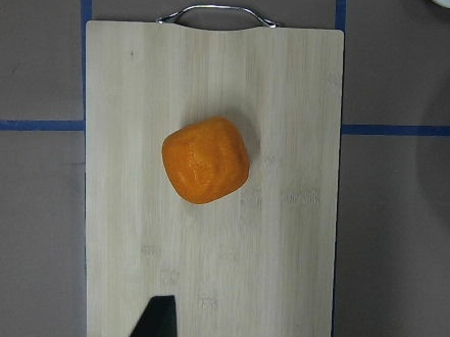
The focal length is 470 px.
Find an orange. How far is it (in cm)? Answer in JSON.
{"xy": [205, 160], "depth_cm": 38.8}
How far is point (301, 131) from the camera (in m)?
0.460
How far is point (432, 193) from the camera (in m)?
0.477
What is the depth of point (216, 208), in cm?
46.4
